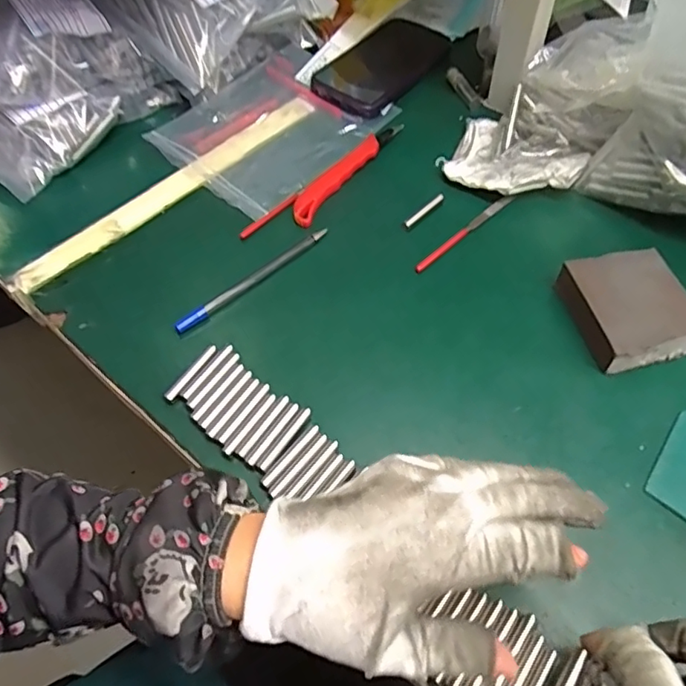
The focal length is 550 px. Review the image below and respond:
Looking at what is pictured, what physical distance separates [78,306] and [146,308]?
0.053 meters

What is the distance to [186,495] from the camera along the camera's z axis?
25.8 centimetres

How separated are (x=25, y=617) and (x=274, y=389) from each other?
17.5 cm

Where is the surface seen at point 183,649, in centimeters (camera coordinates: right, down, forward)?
(-6.8, 13.1, 23.5)

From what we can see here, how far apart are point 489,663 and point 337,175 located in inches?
15.05

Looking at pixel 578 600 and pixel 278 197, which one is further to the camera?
pixel 278 197

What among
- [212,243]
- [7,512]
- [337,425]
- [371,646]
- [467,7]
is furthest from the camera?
[467,7]

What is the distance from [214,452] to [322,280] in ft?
0.518

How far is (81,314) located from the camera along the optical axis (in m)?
0.408

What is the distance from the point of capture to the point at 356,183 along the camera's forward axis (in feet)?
1.585

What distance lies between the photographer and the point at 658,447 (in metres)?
0.336

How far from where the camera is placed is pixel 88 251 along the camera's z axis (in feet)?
1.470

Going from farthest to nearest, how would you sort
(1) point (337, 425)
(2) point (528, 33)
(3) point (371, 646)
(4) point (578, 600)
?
(2) point (528, 33) → (1) point (337, 425) → (4) point (578, 600) → (3) point (371, 646)

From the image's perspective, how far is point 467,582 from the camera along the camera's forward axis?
222 millimetres

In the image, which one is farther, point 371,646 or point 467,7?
point 467,7

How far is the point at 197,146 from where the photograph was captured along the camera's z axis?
1.675 feet

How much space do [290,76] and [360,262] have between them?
0.266m

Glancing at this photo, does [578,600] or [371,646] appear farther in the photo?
[578,600]

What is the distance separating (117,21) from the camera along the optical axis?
0.556m

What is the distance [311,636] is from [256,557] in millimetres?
38

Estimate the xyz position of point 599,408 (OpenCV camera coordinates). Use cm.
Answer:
(16.4, 4.2, 35.4)

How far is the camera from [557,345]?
38.1cm

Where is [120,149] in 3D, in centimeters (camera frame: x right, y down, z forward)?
(-22.2, -19.3, 55.0)
